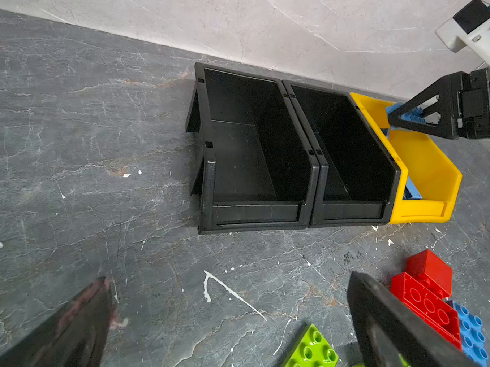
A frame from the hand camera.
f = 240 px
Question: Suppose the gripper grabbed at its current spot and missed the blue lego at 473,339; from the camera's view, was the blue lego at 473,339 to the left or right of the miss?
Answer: right

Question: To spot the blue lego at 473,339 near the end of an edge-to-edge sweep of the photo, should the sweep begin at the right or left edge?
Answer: left

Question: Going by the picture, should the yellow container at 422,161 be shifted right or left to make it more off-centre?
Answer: right

